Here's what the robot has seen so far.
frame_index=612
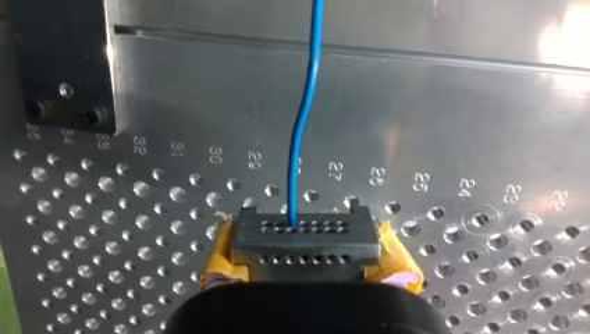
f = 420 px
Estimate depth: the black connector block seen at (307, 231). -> ~0.121m.
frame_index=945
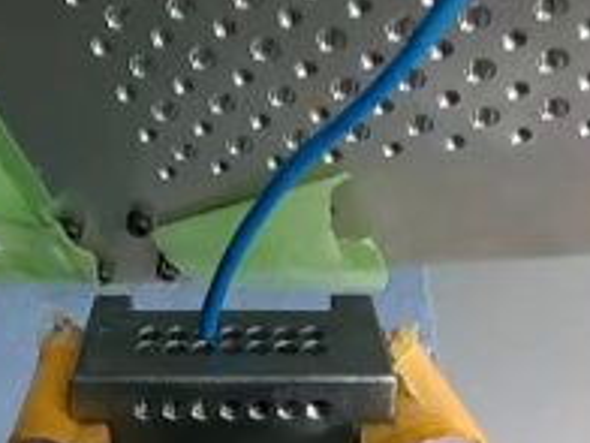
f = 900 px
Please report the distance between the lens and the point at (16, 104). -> ~0.306m.
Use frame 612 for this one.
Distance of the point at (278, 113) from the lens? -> ~0.194m.
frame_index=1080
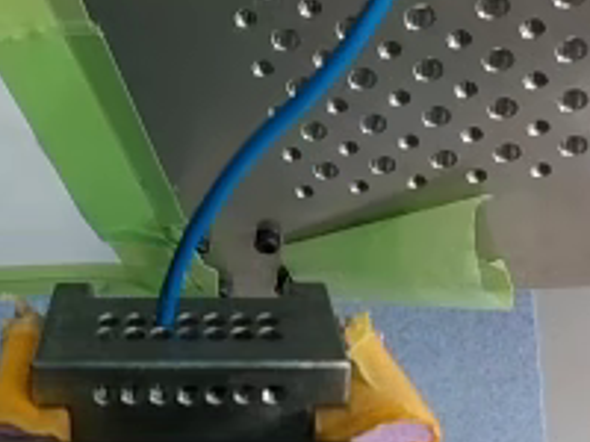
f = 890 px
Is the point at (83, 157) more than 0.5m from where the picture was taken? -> Nope.
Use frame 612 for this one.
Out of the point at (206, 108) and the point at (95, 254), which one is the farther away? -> The point at (95, 254).
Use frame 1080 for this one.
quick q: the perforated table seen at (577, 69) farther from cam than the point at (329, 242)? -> Nope.
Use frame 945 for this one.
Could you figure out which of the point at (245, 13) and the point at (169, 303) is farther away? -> The point at (169, 303).
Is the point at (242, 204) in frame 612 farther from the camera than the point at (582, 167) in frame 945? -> Nope.
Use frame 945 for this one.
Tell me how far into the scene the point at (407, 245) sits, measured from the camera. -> ~0.353m.
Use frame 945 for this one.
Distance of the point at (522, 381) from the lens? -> ~0.580m.
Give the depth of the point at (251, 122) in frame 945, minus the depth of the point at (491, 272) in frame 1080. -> -0.056m.
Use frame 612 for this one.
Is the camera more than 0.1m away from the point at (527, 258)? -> Yep.
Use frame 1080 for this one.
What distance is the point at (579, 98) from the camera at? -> ~0.295m.
